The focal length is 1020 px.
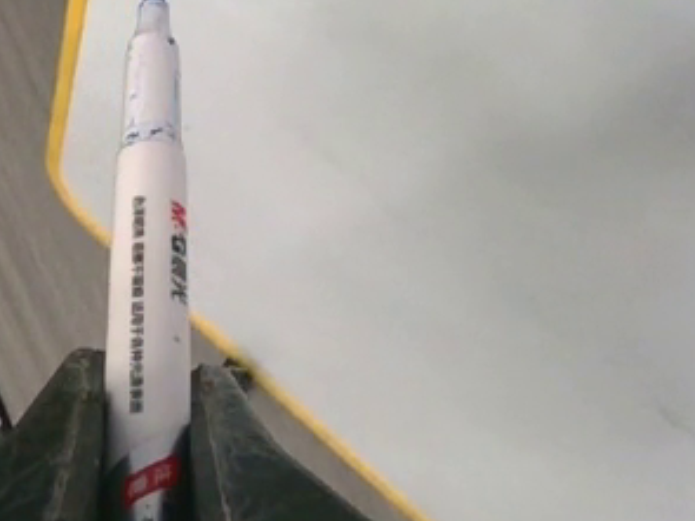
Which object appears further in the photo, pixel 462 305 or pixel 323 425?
pixel 323 425

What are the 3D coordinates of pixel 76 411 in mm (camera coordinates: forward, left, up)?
(115, 32, -18)

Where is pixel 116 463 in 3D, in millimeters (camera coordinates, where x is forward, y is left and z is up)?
(112, 26, -23)

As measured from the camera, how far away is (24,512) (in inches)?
3.36

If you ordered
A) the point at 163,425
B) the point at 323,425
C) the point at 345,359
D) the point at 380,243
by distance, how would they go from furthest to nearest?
the point at 323,425 → the point at 345,359 → the point at 380,243 → the point at 163,425

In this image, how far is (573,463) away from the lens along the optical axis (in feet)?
1.045

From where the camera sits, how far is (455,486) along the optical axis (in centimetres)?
37.2

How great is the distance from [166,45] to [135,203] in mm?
29

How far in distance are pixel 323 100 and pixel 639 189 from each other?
0.079 meters

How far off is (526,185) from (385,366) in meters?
0.116

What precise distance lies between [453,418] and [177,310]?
0.766ft

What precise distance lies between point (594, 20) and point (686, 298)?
0.076 m

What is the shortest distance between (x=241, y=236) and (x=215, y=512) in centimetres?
24.9

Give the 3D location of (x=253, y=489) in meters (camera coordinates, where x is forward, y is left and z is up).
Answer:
(0.094, 0.009, -0.021)

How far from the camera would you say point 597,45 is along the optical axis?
205 mm

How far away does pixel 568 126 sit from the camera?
22.4 centimetres

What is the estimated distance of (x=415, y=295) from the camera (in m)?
0.307

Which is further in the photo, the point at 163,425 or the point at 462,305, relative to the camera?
the point at 462,305

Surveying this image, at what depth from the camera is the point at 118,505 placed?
10.9 cm

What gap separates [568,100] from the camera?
21.9 cm

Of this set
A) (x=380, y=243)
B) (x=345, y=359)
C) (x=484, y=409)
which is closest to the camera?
(x=380, y=243)

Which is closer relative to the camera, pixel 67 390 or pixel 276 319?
pixel 67 390

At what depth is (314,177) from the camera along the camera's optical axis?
0.950ft
